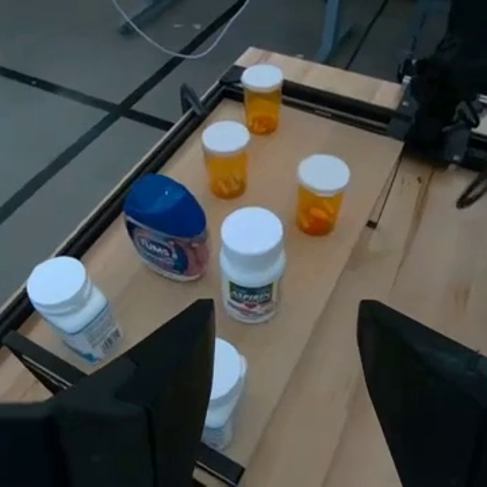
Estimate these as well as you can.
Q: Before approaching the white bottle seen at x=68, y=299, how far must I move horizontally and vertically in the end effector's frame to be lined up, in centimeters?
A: 13.1 cm to the left and 7.4 cm down
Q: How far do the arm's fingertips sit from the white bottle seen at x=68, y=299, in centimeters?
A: about 21.9 cm
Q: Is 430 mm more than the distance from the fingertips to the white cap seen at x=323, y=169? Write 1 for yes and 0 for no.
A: 1
